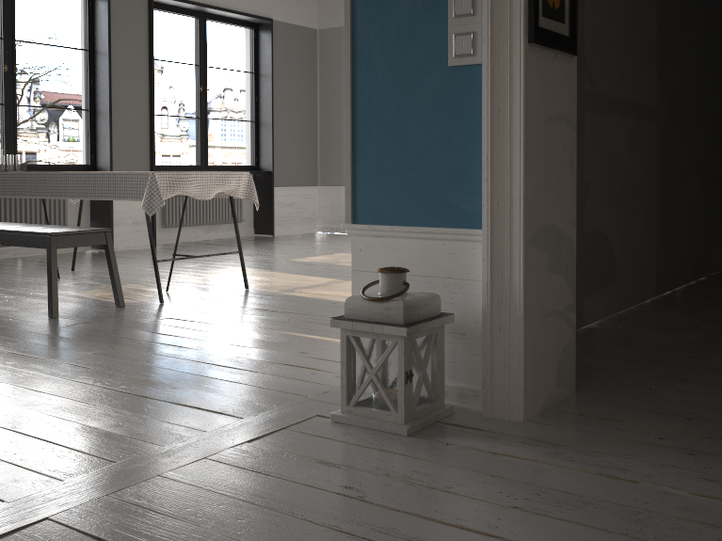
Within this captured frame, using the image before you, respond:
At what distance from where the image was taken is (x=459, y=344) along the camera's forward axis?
2763 millimetres

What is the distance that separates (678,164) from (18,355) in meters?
4.07

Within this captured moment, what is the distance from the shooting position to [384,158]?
9.42 feet

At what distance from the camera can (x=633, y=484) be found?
2.11 meters

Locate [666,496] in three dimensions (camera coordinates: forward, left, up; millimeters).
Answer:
(2023, -737, -543)

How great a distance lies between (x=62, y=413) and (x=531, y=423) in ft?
4.94

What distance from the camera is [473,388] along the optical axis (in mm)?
2739

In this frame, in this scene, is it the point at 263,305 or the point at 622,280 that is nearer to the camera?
the point at 622,280

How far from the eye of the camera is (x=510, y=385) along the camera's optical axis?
263 cm

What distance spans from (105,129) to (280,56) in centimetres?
268

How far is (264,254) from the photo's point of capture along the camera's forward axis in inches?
313

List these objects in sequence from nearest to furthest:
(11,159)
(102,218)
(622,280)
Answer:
(622,280) → (11,159) → (102,218)

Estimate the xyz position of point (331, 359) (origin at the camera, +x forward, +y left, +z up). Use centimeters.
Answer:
(352, 12, -37)

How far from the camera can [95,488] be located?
2.15 m

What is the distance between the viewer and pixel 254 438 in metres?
2.51

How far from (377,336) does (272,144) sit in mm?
7741

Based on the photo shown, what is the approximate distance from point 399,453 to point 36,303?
136 inches

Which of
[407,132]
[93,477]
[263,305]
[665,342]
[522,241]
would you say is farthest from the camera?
[263,305]

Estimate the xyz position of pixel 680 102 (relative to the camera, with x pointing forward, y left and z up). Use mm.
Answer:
(5336, -2110, 1110)

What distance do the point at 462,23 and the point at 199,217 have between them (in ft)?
23.6

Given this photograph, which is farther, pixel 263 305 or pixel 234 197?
pixel 234 197

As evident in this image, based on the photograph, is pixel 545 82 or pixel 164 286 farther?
pixel 164 286

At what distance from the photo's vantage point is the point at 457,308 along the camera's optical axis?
2754 millimetres
